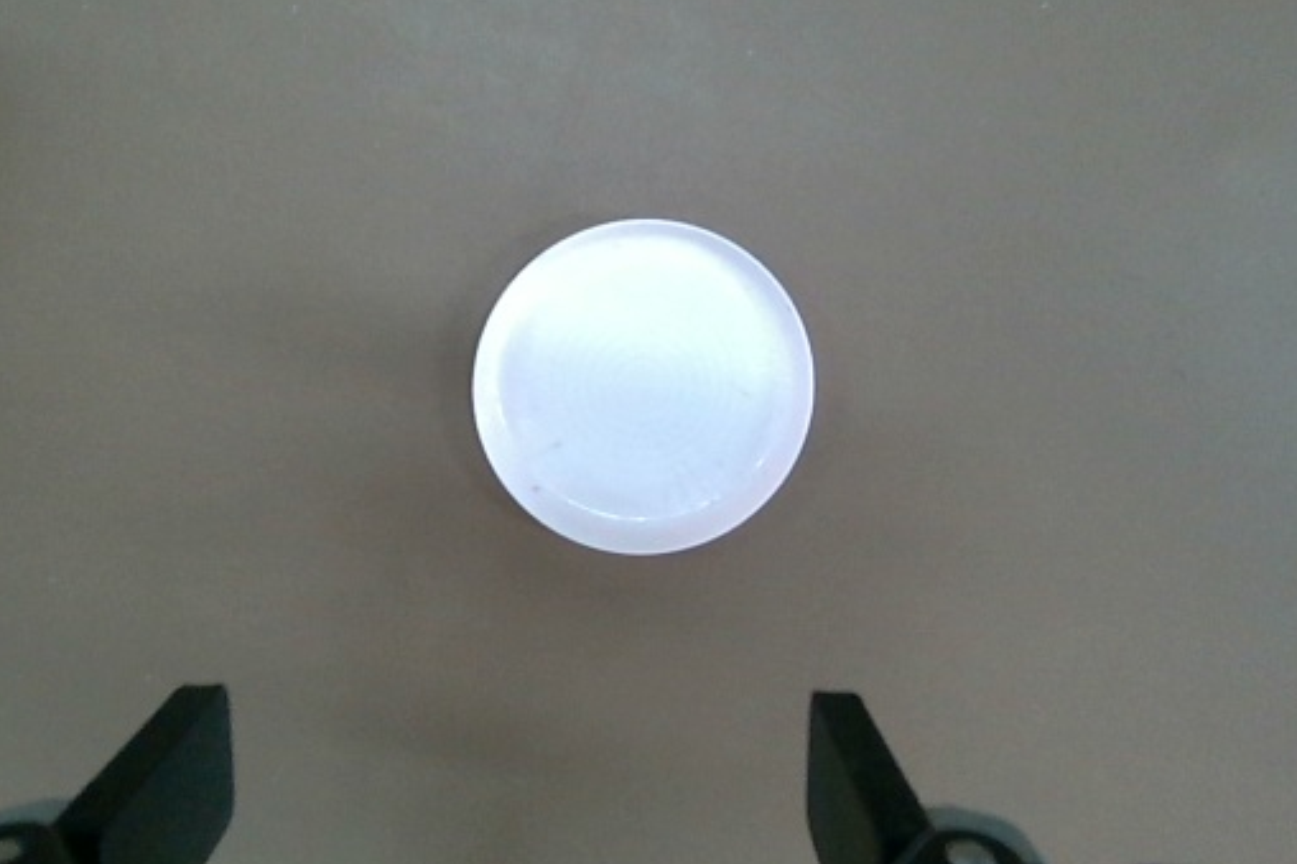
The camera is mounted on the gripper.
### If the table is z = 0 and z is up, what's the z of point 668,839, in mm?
Its height is 0 millimetres.

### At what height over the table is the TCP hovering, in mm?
The tips are 391 millimetres up.

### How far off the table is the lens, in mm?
It's 543 millimetres up.

